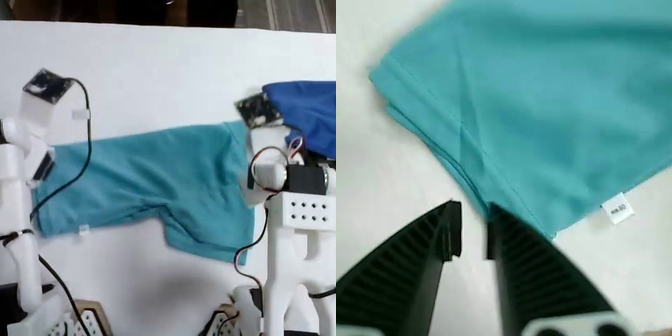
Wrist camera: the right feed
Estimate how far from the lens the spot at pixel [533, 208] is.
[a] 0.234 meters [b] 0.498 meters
a
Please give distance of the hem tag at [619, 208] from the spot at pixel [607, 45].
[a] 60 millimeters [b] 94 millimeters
b
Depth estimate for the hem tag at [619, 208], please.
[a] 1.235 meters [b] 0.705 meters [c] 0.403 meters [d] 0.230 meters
d
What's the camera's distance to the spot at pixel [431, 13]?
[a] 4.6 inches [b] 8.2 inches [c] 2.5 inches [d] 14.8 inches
b
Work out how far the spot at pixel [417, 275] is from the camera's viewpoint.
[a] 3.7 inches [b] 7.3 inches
a
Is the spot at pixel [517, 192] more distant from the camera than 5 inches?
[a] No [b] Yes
b
